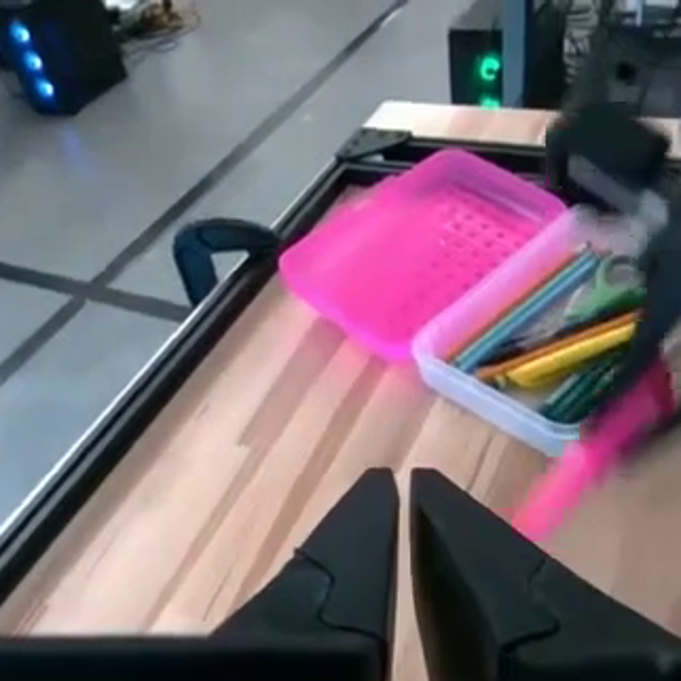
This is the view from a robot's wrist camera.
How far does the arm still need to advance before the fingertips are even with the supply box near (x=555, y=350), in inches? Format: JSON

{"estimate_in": 13.4}

